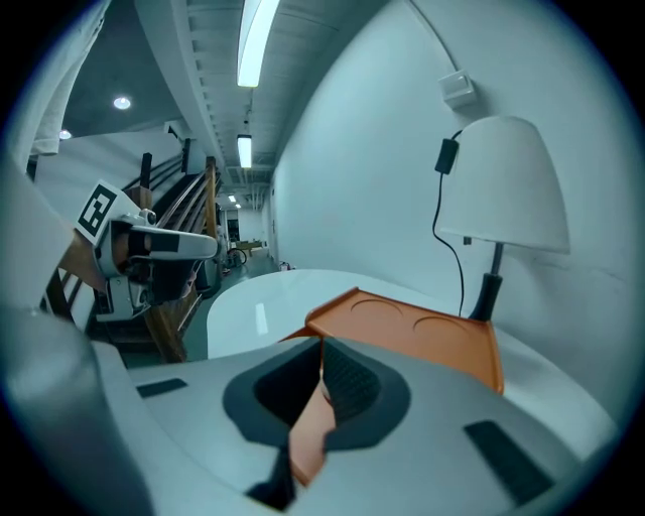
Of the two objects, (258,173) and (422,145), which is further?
(258,173)

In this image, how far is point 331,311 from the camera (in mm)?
236

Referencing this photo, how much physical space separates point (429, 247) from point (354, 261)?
397 millimetres

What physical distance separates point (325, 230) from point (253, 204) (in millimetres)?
3486

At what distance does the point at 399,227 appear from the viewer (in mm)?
488

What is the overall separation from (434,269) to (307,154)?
4.324 ft

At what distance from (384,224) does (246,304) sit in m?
0.54

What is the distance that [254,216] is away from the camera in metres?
3.78

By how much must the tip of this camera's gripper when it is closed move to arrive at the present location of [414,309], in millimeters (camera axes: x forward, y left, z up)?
(116, -157, -29)

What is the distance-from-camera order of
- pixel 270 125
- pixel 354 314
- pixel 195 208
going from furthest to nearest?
pixel 270 125
pixel 195 208
pixel 354 314

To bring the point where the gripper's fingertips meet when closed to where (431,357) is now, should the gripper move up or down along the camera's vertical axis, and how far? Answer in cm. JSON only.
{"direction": "down", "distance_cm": 5.5}

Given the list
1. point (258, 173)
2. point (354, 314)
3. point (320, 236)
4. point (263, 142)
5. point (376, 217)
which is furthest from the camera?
point (258, 173)

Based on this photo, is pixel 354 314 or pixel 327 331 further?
pixel 354 314

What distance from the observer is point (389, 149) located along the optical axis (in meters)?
0.46

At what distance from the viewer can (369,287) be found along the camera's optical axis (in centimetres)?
49.6

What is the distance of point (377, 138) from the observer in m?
0.50

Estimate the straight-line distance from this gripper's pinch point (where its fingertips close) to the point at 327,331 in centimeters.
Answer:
9.7

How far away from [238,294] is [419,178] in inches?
26.72

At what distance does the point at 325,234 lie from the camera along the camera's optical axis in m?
1.03

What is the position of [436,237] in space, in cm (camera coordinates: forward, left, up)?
(27.9, -24.1, 4.9)

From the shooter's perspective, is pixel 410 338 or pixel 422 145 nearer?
pixel 410 338

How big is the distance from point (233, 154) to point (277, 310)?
3630 mm

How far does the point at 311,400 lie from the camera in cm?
14.6

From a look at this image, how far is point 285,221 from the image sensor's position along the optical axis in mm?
2145

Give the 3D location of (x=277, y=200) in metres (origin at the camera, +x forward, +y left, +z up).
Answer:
(2.683, 0.867, 1.133)

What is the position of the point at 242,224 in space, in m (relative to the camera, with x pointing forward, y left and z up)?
(3.640, 2.123, 0.942)

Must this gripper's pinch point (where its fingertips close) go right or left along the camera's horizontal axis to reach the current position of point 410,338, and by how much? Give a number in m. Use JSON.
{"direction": "right", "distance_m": 0.117}
